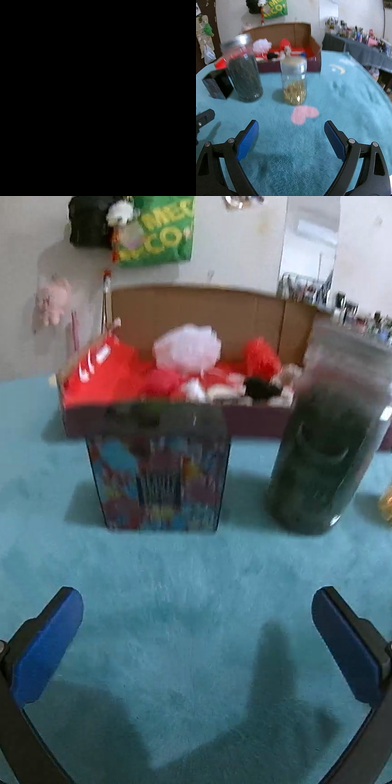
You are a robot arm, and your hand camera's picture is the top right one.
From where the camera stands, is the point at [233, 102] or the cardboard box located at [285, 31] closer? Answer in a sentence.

Checking the point at [233, 102] against the cardboard box located at [285, 31], the one with less depth is the point at [233, 102].

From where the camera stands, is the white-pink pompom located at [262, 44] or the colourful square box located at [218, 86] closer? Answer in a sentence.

Checking the white-pink pompom located at [262, 44] against the colourful square box located at [218, 86], the one with less depth is the colourful square box.

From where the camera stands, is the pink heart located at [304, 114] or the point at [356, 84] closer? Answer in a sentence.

Checking the pink heart located at [304, 114] against the point at [356, 84], the one with less depth is the pink heart located at [304, 114].

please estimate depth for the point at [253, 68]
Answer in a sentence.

The camera is separated from the point at [253, 68] by 14.5 cm.

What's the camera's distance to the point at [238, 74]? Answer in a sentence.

The distance from the camera to the point at [238, 74] is 13.0 cm.

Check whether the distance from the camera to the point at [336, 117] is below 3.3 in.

No

